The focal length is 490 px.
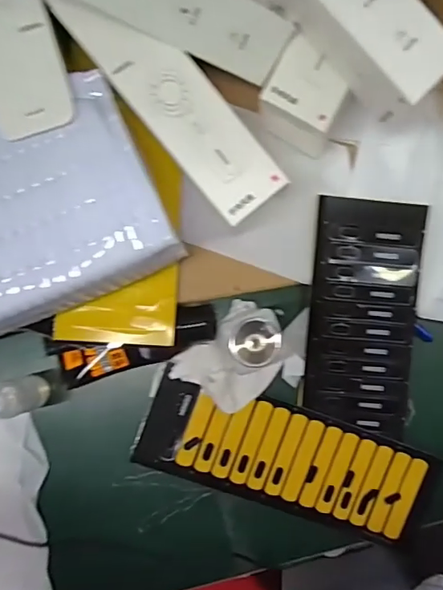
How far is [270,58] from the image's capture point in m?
0.449

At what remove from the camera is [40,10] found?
0.452 meters

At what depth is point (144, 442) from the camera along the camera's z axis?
0.516 meters

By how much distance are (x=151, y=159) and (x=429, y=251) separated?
0.932 ft

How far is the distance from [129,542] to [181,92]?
43.4 centimetres

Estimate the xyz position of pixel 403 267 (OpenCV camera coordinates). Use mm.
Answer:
(185, -26, 478)

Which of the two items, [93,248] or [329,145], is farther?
[329,145]

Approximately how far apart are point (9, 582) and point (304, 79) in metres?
0.571

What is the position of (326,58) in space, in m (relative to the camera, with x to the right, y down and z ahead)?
(0.095, -0.202, 0.441)

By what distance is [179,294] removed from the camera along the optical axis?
0.494 metres

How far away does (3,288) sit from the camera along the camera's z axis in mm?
428

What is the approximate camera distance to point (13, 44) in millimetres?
444

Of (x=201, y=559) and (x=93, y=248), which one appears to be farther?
(x=201, y=559)

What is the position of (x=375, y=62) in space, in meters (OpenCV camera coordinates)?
(0.121, -0.175, 0.380)

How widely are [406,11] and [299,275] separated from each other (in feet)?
0.769

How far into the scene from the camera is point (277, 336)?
1.299 feet

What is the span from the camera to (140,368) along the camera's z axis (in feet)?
1.689

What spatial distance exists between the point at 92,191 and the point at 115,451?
258 millimetres

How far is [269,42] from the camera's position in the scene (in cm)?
44.3

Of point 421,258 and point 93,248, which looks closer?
point 93,248

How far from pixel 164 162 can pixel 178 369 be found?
19.9 centimetres
